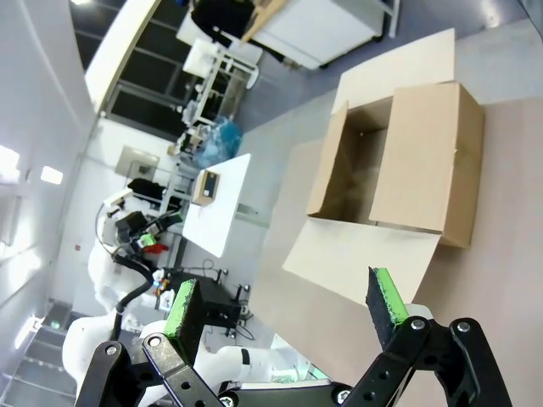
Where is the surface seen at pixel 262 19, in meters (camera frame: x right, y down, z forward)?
(-0.066, -1.498, 2.170)

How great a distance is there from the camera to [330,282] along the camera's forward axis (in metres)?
0.549

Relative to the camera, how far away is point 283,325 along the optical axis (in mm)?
816

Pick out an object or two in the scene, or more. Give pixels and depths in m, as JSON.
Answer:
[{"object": "box", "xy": [398, 162], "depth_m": 0.458}]

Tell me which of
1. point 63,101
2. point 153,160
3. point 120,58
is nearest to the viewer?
point 63,101

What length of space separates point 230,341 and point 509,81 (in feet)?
9.652

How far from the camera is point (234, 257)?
3230 millimetres

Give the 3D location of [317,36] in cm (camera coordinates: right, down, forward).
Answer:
(40.5, -147.5, 238.9)

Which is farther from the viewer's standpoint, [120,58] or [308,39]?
[120,58]

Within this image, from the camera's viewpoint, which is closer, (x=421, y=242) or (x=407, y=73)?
(x=421, y=242)

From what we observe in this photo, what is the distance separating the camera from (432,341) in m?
0.090

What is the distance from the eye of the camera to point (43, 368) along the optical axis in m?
2.524

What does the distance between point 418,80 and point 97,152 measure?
188.33 inches

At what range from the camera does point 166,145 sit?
468.5cm

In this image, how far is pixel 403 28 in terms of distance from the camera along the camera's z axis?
1.956m

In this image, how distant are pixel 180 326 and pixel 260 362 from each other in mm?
839

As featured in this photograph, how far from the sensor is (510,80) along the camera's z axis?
1065 millimetres

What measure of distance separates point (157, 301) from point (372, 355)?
7.193 ft
